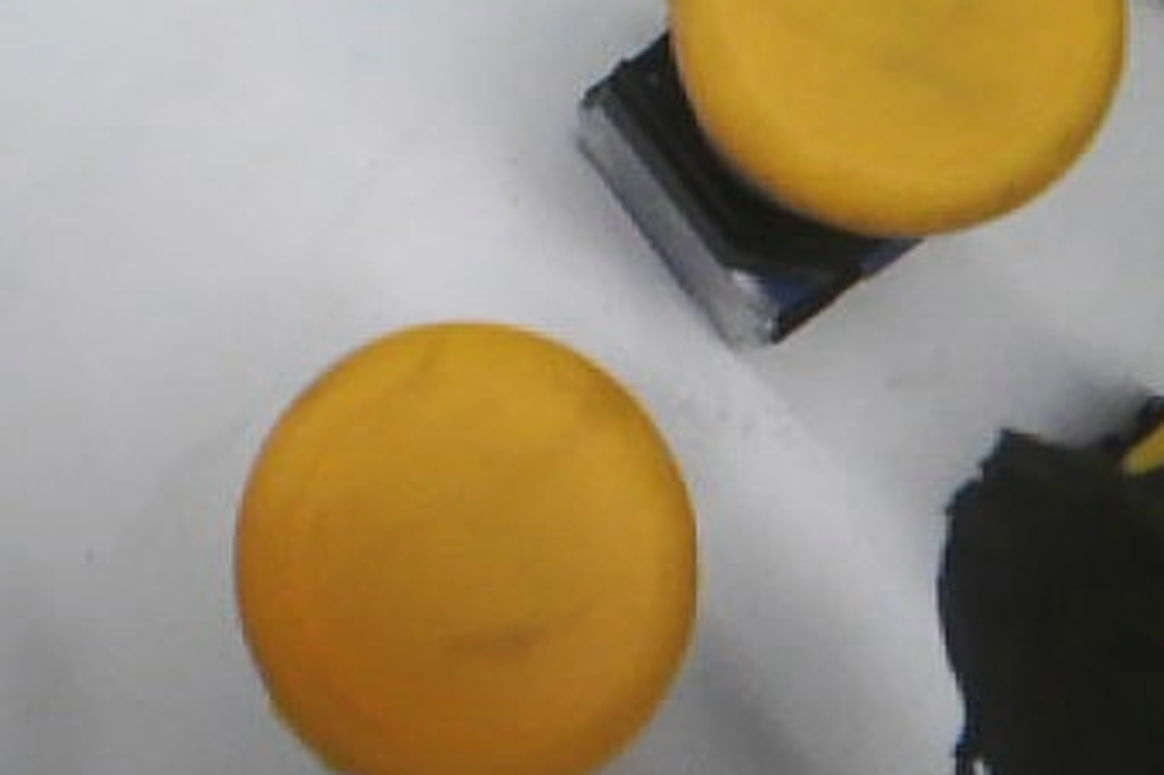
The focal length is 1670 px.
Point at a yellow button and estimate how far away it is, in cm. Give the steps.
Pixel: (465, 571)
Endpoints: (237, 566), (694, 566)
Apparent size = 694 - 237 = 457 px
Physical size ≈ 3.7 cm
Distance from the camera = focal length * physical size / apparent size = 1670 * 3.7 / 457 = 13.5 cm
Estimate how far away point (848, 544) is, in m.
0.206
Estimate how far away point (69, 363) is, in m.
0.213
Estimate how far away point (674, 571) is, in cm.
13.5
